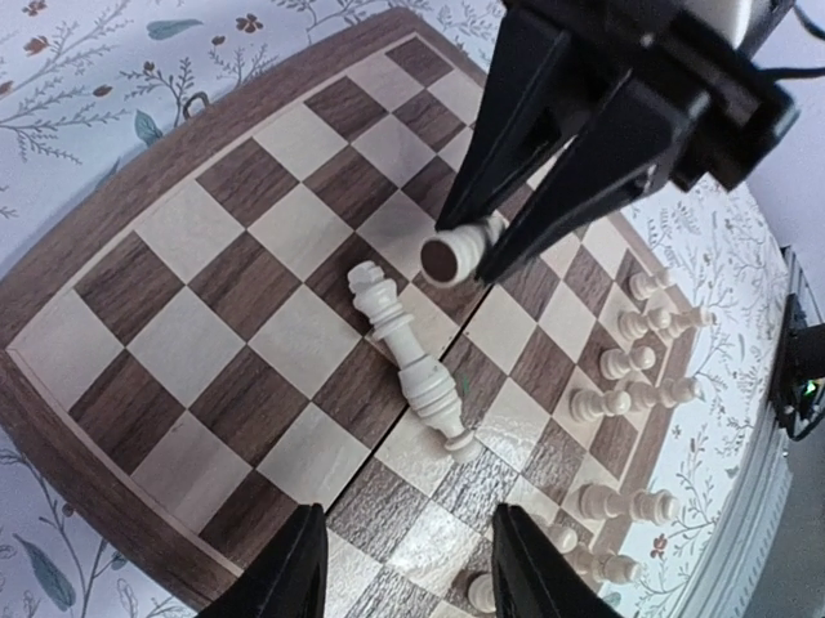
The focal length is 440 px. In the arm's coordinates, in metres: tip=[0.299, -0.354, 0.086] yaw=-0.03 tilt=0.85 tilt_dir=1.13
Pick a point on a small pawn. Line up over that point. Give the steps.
Small pawn: at (616, 363)
Going straight down, the gripper lands at: (345, 496)
Error right in the picture ≈ 0.130 m
Error up in the picture ≈ 0.054 m
Picture right, in the arm's axes = (cos(yaw), sin(yaw)) = (cos(-0.03), sin(-0.03)) = (1.000, -0.030)
Picture up, in the arm's axes = (-sin(yaw), cos(yaw)) = (0.030, 1.000)
Move = error right * picture right + error up * picture up = 0.130 * (1.000, -0.030) + 0.054 * (0.030, 1.000) = (0.132, 0.050) m
New position = tip + move = (0.299, -0.354) + (0.132, 0.050) = (0.431, -0.304) m
Distance to move = sqrt(0.132^2 + 0.050^2) = 0.141 m
Lined up already (within 0.02 m)? 0.141 >= 0.02, so no
